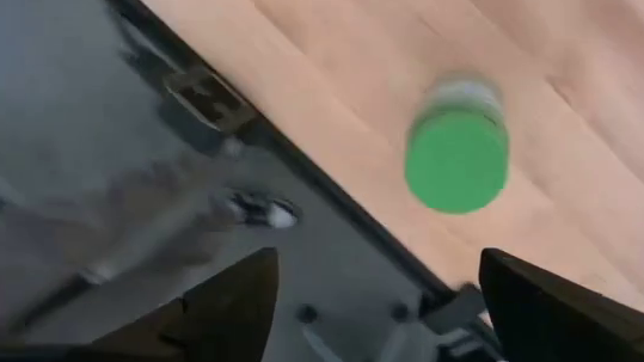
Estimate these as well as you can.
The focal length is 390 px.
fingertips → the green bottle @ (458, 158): 0.072 m
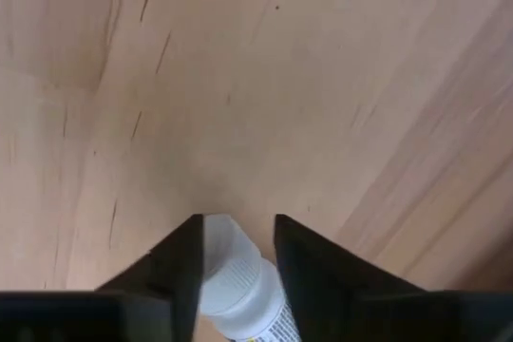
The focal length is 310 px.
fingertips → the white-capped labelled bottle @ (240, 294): 0.028 m
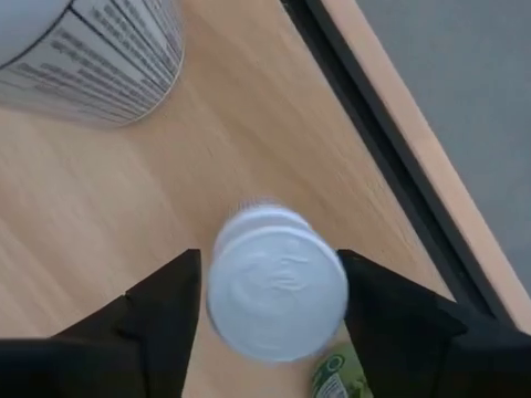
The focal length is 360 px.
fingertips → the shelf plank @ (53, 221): 0.100 m
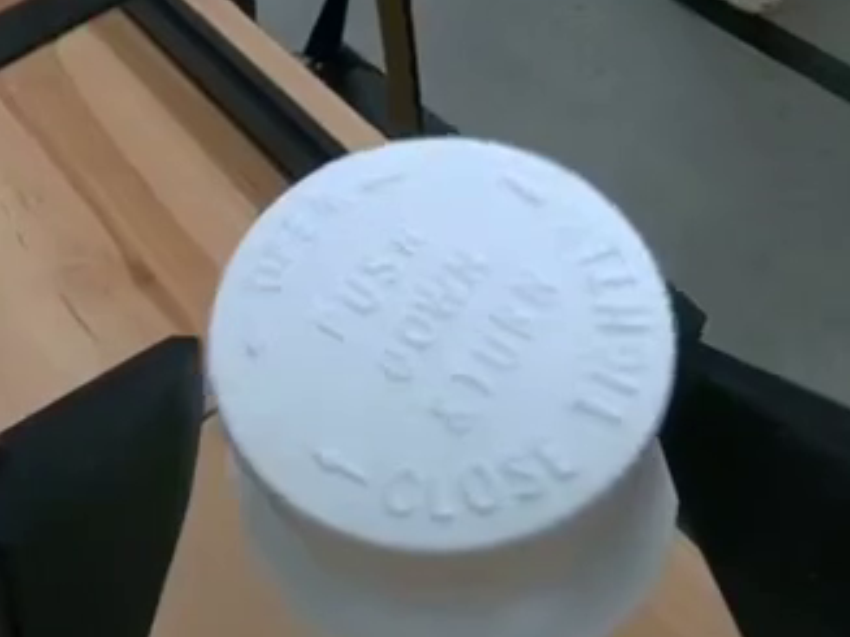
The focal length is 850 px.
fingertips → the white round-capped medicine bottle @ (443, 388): 0.021 m
